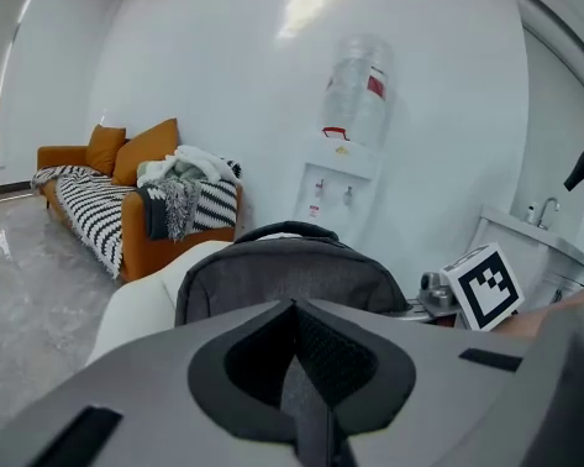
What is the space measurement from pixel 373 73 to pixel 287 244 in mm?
706

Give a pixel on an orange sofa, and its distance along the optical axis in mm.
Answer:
(147, 253), 501 mm

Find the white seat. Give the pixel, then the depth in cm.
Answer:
(141, 308), 36.2 cm

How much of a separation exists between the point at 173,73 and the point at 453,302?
1.693 metres

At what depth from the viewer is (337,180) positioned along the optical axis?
62.4cm

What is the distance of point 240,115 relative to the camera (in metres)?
0.901

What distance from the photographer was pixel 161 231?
1.669 feet

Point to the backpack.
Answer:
(289, 272)

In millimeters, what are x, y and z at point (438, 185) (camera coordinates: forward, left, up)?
(802, -765, 228)

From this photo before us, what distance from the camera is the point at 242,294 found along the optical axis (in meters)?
0.247

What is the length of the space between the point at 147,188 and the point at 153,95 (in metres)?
1.151

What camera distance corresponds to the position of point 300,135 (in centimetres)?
87.3

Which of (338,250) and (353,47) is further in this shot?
(353,47)

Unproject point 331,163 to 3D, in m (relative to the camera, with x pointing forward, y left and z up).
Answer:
(0.604, -0.137, 0.239)

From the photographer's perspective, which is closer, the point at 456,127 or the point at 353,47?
the point at 353,47

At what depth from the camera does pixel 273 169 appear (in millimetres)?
961

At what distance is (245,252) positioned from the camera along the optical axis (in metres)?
0.245

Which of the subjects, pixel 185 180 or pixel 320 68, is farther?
pixel 320 68

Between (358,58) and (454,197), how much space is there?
0.831 m

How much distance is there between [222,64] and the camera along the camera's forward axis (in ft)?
2.676

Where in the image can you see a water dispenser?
(351, 129)
